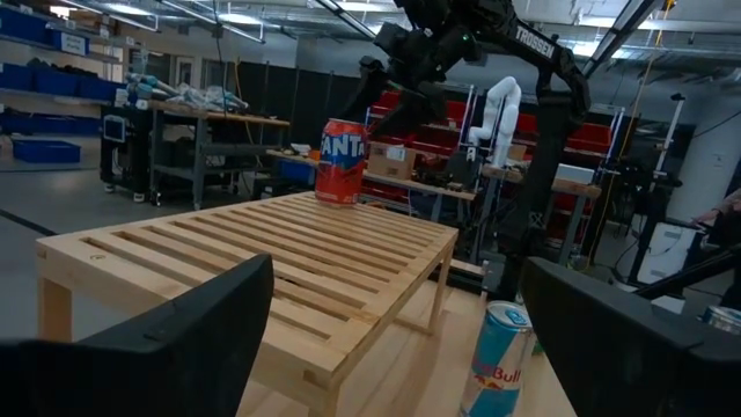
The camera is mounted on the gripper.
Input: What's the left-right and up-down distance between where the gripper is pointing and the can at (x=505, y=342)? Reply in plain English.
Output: The move is 11.7 cm right and 18.6 cm down.
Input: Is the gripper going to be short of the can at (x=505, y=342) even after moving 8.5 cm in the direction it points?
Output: Yes
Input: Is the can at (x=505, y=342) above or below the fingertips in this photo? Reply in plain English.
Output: The can at (x=505, y=342) appears below the fingertips in the photo.
